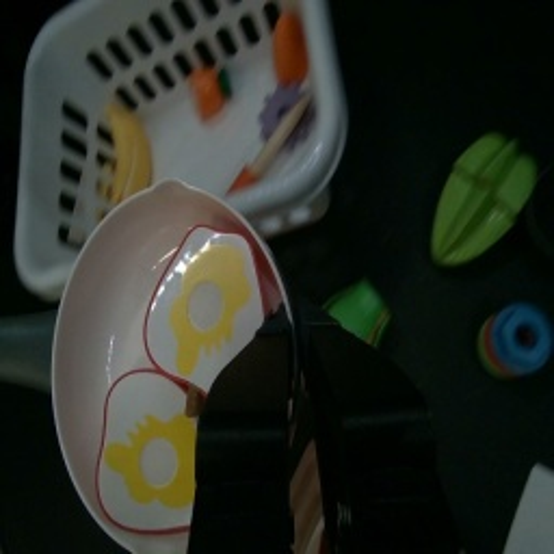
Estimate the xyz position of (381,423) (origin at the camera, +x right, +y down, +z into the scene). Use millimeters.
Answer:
(22, 24, 72)

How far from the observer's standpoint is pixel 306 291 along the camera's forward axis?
0.316m

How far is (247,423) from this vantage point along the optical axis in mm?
73

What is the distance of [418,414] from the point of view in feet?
0.239

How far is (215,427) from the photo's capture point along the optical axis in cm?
7.3

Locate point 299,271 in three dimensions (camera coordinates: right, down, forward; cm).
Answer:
(2.0, -0.3, 32.3)

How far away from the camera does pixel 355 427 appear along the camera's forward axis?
0.236 ft

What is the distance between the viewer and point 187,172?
0.387 metres

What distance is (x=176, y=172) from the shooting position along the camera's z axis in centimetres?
39.3

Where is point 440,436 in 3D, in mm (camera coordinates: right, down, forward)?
(123, 92, 258)

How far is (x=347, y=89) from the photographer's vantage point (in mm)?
348

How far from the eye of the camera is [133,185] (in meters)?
0.382
